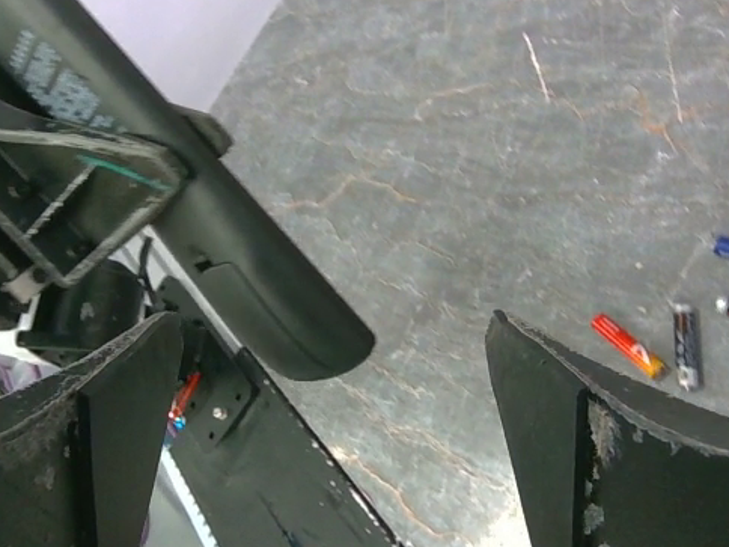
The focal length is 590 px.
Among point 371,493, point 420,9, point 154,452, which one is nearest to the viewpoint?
point 154,452

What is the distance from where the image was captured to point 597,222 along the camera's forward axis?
0.361 metres

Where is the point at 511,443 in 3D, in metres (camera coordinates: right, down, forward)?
(0.033, 0.038, 0.134)

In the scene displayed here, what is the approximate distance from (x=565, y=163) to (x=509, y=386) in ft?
0.945

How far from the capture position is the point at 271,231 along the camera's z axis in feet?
0.645

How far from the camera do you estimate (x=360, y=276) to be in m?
0.459

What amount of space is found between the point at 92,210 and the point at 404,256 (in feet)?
0.870

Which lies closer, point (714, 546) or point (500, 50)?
point (714, 546)

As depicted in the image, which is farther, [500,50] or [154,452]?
[500,50]

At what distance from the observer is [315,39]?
0.602 meters

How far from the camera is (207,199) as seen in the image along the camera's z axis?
0.187 metres

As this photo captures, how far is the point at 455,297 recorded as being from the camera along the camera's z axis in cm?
40.3

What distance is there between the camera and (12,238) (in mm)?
223

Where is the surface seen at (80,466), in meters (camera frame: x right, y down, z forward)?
(-0.045, 0.030, 0.091)

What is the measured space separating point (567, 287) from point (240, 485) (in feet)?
0.933

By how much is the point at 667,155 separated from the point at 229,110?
46.5 cm

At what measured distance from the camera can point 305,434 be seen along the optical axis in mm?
438

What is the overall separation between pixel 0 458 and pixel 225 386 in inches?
17.21

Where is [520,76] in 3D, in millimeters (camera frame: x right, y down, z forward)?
(114, -145, 432)

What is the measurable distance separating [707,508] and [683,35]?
385 millimetres

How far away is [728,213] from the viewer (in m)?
0.321

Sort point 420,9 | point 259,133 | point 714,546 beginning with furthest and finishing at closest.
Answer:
point 259,133
point 420,9
point 714,546

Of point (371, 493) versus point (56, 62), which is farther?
point (371, 493)
